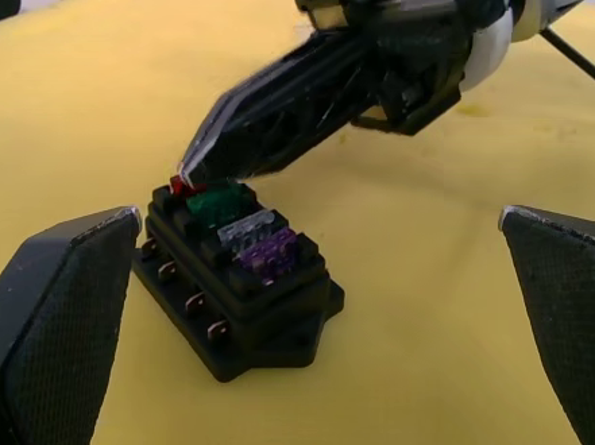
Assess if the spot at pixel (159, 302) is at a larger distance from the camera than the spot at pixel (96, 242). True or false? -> True
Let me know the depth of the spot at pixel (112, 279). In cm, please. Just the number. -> 8.6
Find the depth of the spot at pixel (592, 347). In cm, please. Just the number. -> 7.8
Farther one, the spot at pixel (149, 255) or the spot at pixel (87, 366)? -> spot at pixel (149, 255)
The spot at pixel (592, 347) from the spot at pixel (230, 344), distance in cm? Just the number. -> 11.1
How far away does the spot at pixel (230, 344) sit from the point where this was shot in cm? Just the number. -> 16.7
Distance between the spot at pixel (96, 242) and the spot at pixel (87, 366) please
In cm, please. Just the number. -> 1.8
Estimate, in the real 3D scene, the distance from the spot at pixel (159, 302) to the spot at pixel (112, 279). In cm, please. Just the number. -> 10.3
